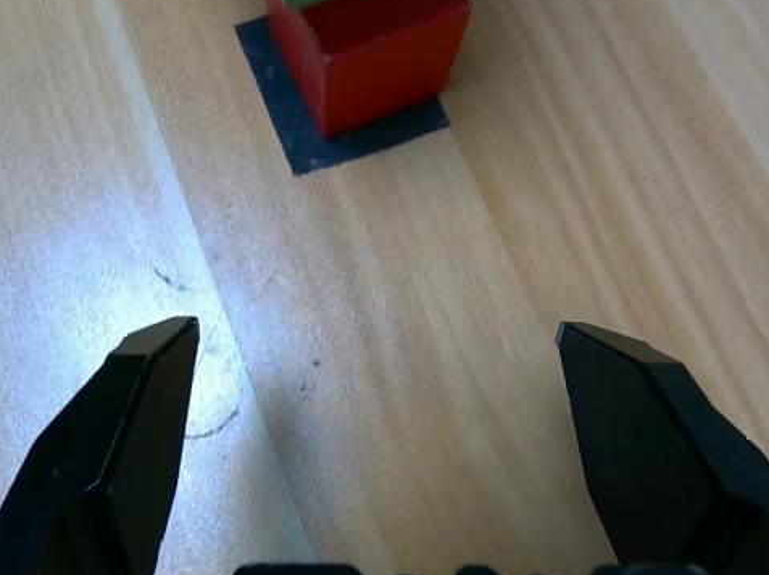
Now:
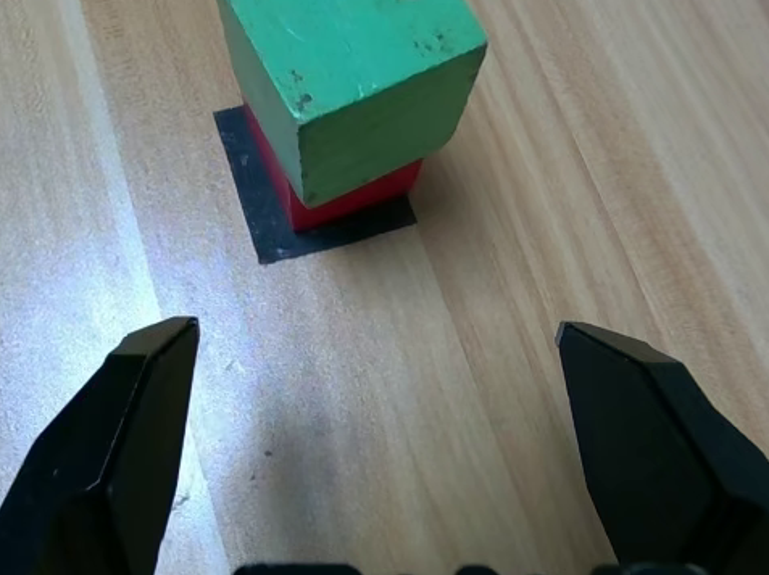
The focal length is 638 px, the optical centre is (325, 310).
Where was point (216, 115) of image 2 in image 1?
[237, 28]
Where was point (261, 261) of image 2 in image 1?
[295, 173]
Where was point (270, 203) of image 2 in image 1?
[299, 114]
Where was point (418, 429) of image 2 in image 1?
[467, 331]
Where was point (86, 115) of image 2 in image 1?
[102, 35]
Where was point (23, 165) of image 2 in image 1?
[41, 89]
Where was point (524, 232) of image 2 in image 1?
[561, 130]
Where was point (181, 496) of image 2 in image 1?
[231, 412]
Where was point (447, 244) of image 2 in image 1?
[483, 145]
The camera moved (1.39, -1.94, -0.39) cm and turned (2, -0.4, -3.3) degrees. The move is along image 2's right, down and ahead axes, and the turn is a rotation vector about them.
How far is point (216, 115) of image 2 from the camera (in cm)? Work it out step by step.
In image 1: (237, 28)
Lens distortion: small
With the camera's turn undone = (237, 28) rotated by (-2, 0.4, 3.3) degrees = (258, 50)
Disparity in y = 50 - 115 = -65 px
Pixels from centre = 50 - 310 = -260 px
Depth = (focal length * move down - pixels from centre * move ahead) / disparity = (638 * (-1.94) - (-260) * (-0.39)) / (-65) = (-1237.72 - 101.4) / (-65) = -1339.12 / (-65) = 20.6 cm
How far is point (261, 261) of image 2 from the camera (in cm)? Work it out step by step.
In image 1: (295, 173)
Lens distortion: small
With the camera's turn undone = (295, 173) rotated by (-2, 0.4, 3.3) degrees = (307, 195)
Disparity in y = 195 - 261 = -66 px
Pixels from centre = 195 - 310 = -115 px
Depth = (focal length * move down - pixels from centre * move ahead) / disparity = (638 * (-1.94) - (-115) * (-0.39)) / (-66) = (-1237.72 - 44.85) / (-66) = -1282.57 / (-66) = 19.4 cm
